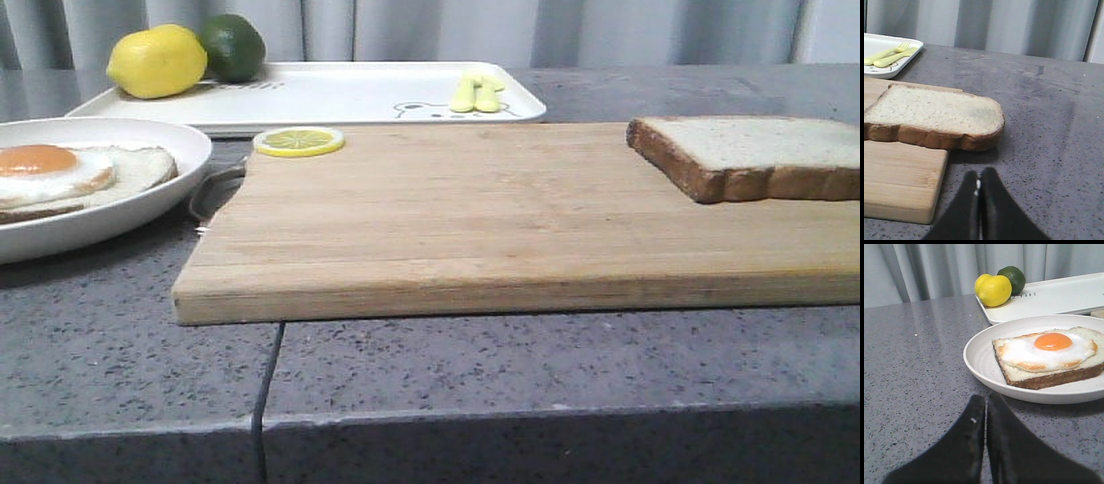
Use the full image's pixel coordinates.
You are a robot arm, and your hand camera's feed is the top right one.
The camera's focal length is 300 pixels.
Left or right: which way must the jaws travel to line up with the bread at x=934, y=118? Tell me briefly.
To grasp the bread at x=934, y=118, the jaws have to slide left.
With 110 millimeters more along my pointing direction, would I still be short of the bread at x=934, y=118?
Yes.
